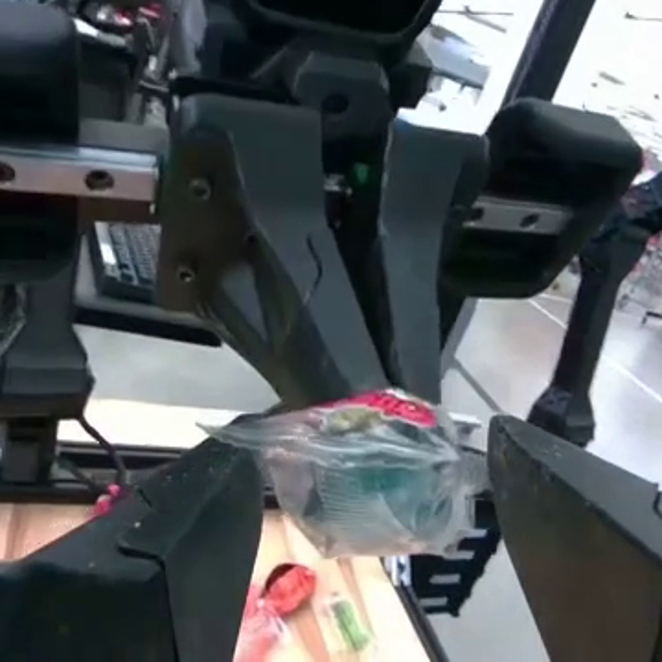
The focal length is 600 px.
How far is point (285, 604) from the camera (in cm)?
53.1
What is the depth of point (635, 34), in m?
4.006
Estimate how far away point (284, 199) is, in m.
0.121
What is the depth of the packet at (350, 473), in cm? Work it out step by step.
Real span ≈ 2.5 cm
Opposite edges: (335, 403), (367, 554)
Span in pixels = sqrt((367 - 335)^2 + (554 - 403)^2) = 154 px
Distance from the camera = focal length * real span / span in pixels = 600 * 2.5 / 154 = 9.7 cm
